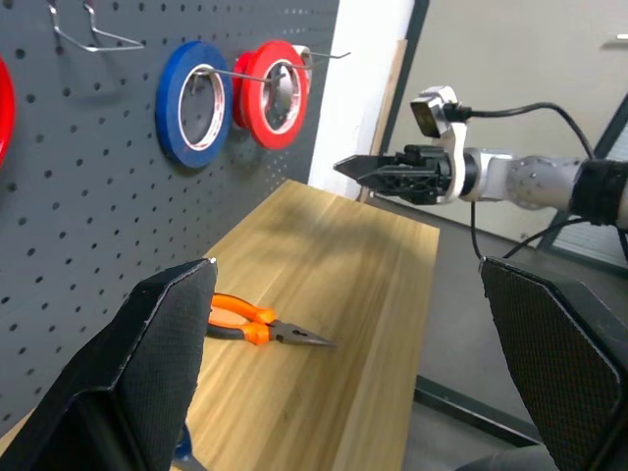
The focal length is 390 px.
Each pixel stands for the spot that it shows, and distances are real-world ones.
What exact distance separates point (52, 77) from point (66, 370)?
0.758 feet

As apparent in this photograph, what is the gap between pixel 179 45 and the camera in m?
0.315

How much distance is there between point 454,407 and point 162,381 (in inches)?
40.54

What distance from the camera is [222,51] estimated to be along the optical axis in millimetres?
370

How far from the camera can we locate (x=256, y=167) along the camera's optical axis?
1.833 feet

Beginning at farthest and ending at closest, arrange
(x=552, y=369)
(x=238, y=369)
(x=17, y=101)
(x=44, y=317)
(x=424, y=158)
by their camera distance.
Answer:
1. (x=424, y=158)
2. (x=238, y=369)
3. (x=44, y=317)
4. (x=17, y=101)
5. (x=552, y=369)

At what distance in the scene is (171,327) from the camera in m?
0.074

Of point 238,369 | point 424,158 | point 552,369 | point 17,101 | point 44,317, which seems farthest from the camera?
point 424,158

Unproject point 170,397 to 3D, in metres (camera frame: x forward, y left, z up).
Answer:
(0.074, 0.028, -0.031)

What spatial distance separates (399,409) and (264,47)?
37.9 cm

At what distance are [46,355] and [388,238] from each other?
45.3 centimetres

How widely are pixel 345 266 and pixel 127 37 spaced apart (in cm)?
35.0

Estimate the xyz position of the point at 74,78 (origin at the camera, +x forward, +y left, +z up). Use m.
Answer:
(0.238, 0.150, 0.099)

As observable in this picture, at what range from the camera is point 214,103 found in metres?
0.386

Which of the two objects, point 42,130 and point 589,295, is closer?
point 589,295

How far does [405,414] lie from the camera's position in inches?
13.29

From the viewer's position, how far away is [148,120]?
0.310m

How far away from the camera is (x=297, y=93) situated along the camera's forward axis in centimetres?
47.3

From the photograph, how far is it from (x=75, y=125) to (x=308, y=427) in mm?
283

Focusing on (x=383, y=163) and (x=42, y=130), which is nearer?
(x=42, y=130)

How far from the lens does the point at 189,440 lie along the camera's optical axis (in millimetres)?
293

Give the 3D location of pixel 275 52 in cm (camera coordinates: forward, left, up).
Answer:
(41.5, 4.2, 20.0)
